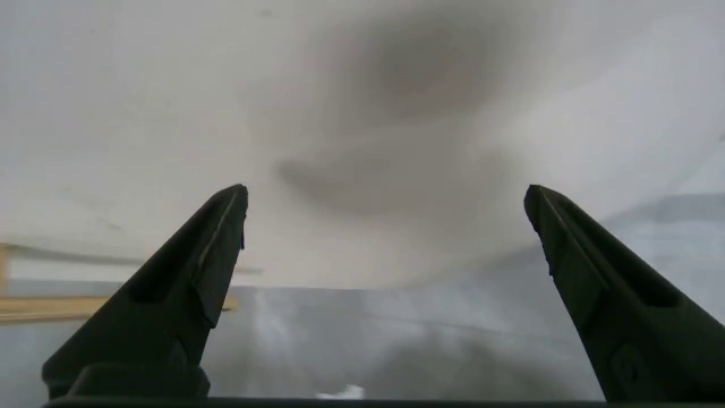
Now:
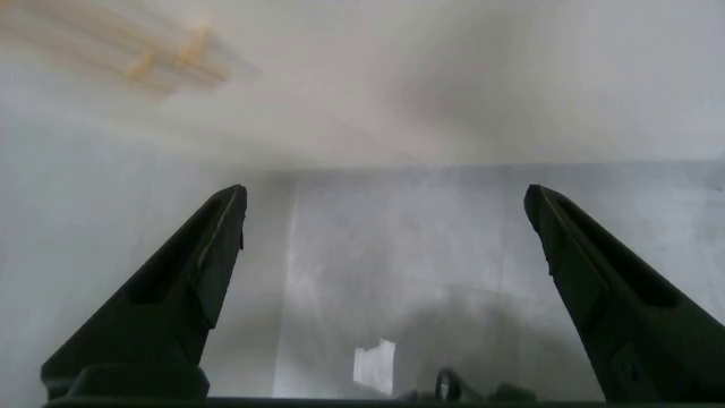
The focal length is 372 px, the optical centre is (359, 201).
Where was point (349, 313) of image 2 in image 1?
[323, 354]
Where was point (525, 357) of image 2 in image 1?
[504, 392]
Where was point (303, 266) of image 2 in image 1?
[273, 306]
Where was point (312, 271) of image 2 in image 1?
[283, 311]
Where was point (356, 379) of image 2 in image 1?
out of view
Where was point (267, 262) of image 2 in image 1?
[237, 302]
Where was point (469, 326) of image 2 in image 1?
[447, 363]
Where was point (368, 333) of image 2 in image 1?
[343, 374]
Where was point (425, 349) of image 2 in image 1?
[403, 389]
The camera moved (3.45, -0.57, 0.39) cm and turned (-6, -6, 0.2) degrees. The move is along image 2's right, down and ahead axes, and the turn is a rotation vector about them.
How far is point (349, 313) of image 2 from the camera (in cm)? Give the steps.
Same point in image 1: (323, 354)
Lens distortion: small
Corrected for the turn = (323, 354) rotated by (6, 6, -0.2) degrees = (363, 310)
Shift in x = 363 - 349 = 14 px
Pixels from centre = 363 - 359 = 4 px
Depth = (focal length × move right - pixels from centre × move ahead) / shift = (372 × 3.45 - 4 × 0.39) / 14 = (1283.4 - 1.56) / 14 = 1281.84 / 14 = 91.6 cm
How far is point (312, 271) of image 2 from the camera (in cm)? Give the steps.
Same point in image 1: (283, 311)
Lens distortion: small
Corrected for the turn = (283, 311) rotated by (6, 6, -0.2) degrees = (325, 269)
Shift in x = 325 - 312 = 13 px
Pixels from centre = 325 - 359 = -34 px
Depth = (focal length × move right - pixels from centre × move ahead) / shift = (372 × 3.45 - (-34) × 0.39) / 13 = (1283.4 - (-13.26)) / 13 = 1296.66 / 13 = 99.7 cm
